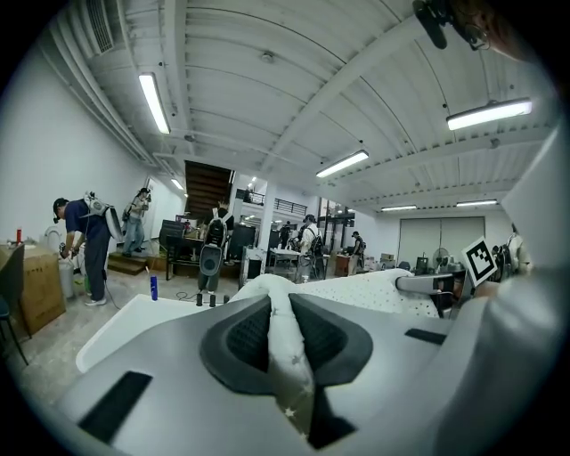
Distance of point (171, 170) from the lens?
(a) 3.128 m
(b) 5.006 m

a

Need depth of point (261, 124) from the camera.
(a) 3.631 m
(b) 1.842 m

b

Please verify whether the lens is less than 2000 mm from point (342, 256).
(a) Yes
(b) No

b

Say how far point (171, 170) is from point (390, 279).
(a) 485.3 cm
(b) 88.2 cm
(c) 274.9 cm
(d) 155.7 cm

a

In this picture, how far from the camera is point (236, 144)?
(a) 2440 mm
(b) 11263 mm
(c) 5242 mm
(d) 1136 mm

a

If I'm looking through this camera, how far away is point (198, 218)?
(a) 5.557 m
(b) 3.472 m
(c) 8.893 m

b

